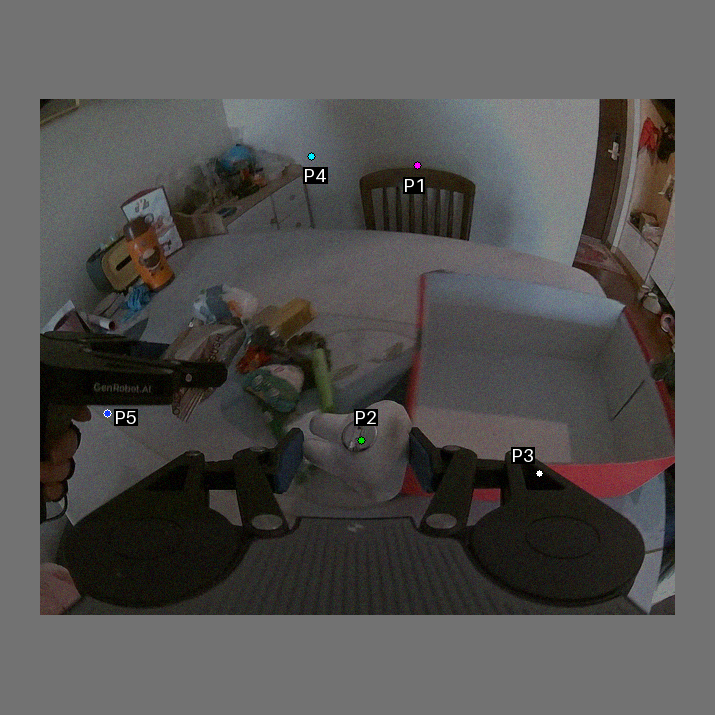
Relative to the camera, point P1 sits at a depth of one hundred one centimetres.
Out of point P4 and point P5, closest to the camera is point P5.
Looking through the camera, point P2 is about thirteen centimetres away.
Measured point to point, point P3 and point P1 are one hundred twenty-eight centimetres apart.
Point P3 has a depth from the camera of seven centimetres.
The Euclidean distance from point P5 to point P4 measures one hundred twenty-six centimetres.
